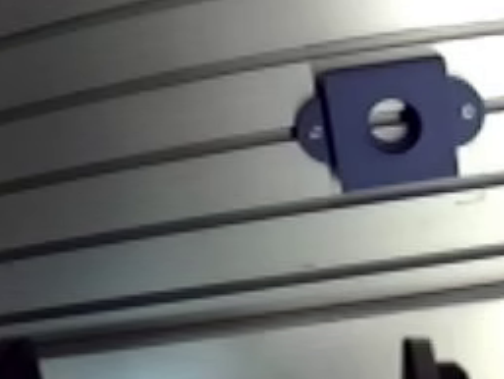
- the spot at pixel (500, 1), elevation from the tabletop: 0 centimeters
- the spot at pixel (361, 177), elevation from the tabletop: 2 centimeters
